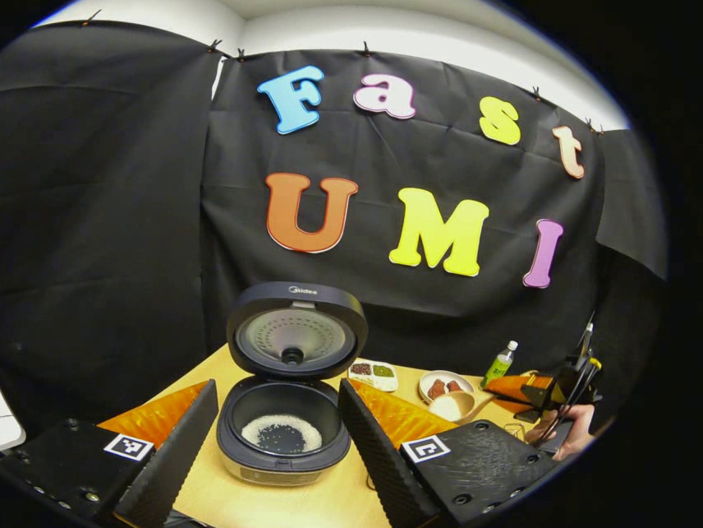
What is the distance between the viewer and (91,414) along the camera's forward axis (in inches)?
16.17

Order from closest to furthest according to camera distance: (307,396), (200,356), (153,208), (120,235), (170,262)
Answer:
(307,396) < (120,235) < (153,208) < (170,262) < (200,356)

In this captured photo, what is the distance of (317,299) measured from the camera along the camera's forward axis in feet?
1.08

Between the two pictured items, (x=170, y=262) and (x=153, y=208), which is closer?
(x=153, y=208)

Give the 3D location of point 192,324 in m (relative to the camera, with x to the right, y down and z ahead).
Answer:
(-0.623, 0.277, 0.877)

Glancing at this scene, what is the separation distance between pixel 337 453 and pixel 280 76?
1287 mm

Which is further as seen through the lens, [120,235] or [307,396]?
[120,235]

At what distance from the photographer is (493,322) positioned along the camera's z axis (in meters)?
0.87

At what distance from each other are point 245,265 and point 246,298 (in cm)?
62.8

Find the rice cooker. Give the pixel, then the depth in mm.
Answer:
(283, 420), 419 mm

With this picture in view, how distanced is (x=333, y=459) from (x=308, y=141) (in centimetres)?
99.0

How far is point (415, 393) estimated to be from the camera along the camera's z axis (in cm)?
65.9

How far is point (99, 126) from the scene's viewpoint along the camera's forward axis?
0.38 metres

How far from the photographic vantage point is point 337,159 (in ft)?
2.75

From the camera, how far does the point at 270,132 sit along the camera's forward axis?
826mm

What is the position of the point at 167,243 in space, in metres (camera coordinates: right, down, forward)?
(-0.617, -0.089, 0.730)

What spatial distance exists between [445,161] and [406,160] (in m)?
0.14

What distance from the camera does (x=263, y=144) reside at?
2.746ft
